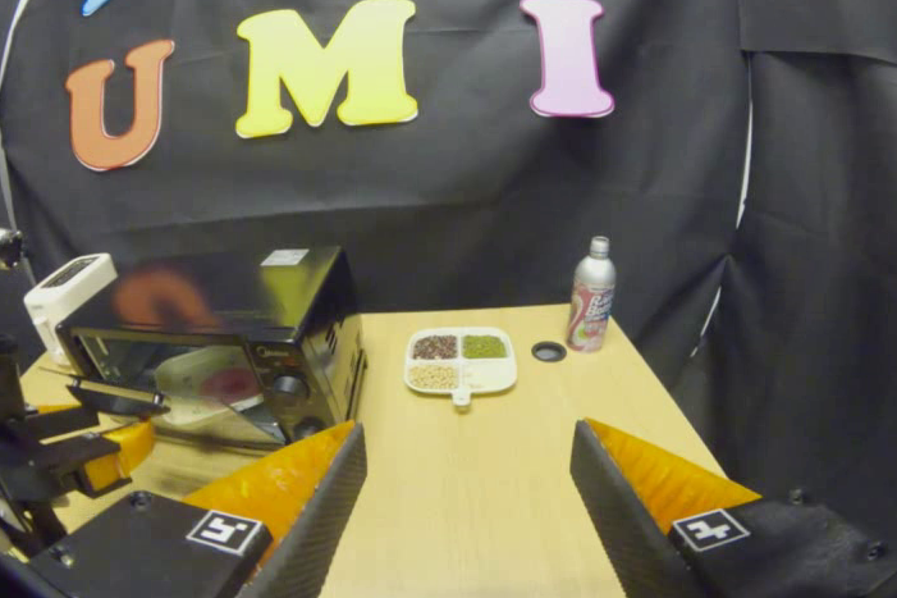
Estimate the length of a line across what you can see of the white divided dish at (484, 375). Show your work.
True size: about 15.9 cm
Edge pixels: (404, 367), (516, 367)
Size in pixels = 516 - 404 = 112 px
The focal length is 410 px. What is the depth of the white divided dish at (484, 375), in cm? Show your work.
Depth = focal length * true size / size in pixels = 410 * 15.9 / 112 = 58.2 cm
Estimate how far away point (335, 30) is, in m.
0.603
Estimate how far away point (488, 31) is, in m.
0.621
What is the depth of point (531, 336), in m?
0.661
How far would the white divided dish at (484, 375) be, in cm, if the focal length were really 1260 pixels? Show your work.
Depth = focal length * true size / size in pixels = 1260 * 15.9 / 112 = 178.9 cm
